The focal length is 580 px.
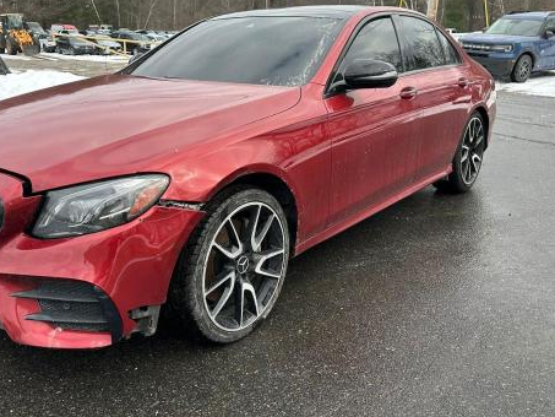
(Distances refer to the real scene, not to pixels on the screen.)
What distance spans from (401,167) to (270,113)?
59.6 inches

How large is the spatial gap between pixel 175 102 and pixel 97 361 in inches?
52.6

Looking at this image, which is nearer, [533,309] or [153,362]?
[153,362]

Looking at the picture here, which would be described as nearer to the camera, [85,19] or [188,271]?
[188,271]

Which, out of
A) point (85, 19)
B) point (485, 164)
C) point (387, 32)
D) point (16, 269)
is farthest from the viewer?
point (85, 19)

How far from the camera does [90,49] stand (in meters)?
37.9

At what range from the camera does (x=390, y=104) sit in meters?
3.86

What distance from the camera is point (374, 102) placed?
3.68 metres

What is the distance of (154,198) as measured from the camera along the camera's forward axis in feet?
7.78

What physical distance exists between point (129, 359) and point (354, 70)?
195 cm

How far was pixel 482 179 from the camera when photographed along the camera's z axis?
624 cm

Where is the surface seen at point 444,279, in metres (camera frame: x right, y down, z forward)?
(1.05, 0.44, 3.77)

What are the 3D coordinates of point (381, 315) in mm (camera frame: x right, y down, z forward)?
(570, 588, 3266)

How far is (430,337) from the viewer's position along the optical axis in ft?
10.0

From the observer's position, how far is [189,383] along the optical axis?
258 cm

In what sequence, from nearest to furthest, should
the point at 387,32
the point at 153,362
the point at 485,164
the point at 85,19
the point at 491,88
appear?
1. the point at 153,362
2. the point at 387,32
3. the point at 491,88
4. the point at 485,164
5. the point at 85,19

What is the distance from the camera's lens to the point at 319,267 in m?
3.88

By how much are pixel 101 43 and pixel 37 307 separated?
41965 mm

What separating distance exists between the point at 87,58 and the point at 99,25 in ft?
127

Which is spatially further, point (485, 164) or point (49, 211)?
point (485, 164)

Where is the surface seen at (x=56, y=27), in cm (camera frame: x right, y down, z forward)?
(-2104, -1723, 5386)

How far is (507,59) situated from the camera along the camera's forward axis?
15.6m

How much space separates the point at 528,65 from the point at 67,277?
647 inches
